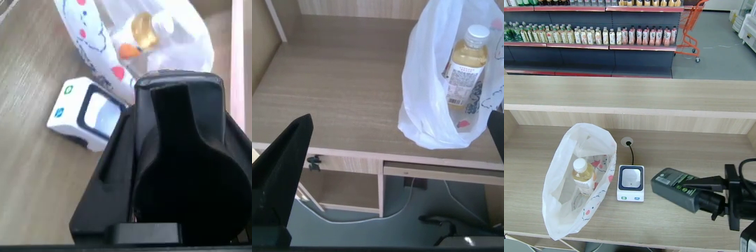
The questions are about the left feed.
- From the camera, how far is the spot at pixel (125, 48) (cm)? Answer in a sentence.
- From the lens, the spot at pixel (125, 48) is about 41.3 cm away.
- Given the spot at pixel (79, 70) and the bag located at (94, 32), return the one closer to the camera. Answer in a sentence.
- Comparing the spot at pixel (79, 70) and the bag located at (94, 32), the smaller distance from the camera belongs to the bag located at (94, 32).
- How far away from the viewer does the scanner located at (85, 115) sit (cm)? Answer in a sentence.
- In camera coordinates, the scanner located at (85, 115) has a depth of 37.2 cm.
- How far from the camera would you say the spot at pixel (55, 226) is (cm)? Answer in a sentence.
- The z-distance from the camera to the spot at pixel (55, 226) is 37.8 cm.
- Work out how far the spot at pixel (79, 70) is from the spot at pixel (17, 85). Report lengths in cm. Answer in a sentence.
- The estimated distance from the spot at pixel (17, 85) to the spot at pixel (79, 70) is 12.7 cm.
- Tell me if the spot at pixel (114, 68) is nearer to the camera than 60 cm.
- Yes.
